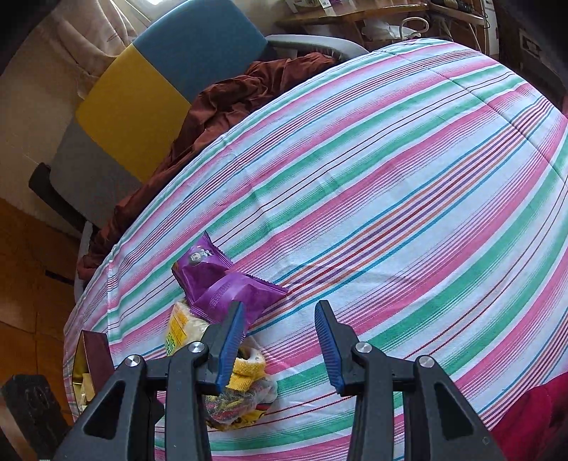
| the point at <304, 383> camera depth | 141 mm. |
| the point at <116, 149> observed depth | 624 mm. |
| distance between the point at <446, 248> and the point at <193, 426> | 178 mm. |
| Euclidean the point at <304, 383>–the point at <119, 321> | 337 mm. |
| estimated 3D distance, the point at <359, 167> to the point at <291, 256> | 106 mm. |
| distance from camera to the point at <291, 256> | 187 mm. |
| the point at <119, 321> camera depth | 292 mm. |
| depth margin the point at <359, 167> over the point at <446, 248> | 59 mm. |
